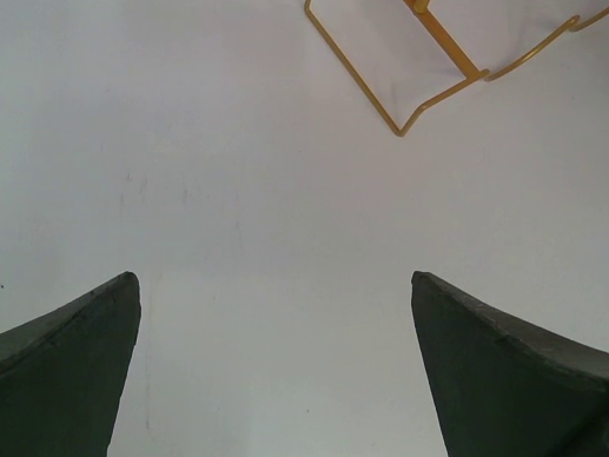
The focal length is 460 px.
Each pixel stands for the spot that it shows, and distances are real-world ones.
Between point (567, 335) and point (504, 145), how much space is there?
6.34 inches

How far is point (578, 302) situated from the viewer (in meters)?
0.367

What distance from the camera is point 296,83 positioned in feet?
1.294

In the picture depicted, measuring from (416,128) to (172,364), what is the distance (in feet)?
0.892

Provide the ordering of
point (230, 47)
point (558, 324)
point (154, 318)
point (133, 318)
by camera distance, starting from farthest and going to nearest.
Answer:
point (230, 47) → point (558, 324) → point (154, 318) → point (133, 318)

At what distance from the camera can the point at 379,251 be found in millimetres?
361

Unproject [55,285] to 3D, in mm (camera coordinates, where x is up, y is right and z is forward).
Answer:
(-42, -182, 325)

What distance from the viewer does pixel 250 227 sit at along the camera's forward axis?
1.162 feet

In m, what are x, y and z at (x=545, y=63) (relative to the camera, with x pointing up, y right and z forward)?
(0.152, 0.222, 0.429)

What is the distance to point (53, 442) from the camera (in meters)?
0.090

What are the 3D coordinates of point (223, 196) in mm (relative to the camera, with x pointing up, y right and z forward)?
(25, -64, 359)

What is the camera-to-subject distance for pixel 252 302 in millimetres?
339

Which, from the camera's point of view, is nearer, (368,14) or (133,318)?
(133,318)

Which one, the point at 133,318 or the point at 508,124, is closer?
the point at 133,318

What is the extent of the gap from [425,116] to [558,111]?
12.3 cm

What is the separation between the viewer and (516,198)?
1.268 feet

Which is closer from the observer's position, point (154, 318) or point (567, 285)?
point (154, 318)

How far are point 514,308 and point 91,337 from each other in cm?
33.2

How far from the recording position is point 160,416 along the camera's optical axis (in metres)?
0.310

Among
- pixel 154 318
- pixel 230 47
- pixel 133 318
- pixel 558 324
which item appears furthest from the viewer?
pixel 230 47

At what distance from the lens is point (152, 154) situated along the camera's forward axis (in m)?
0.362

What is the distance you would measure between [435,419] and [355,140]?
0.223 metres

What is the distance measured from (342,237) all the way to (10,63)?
12.36 inches
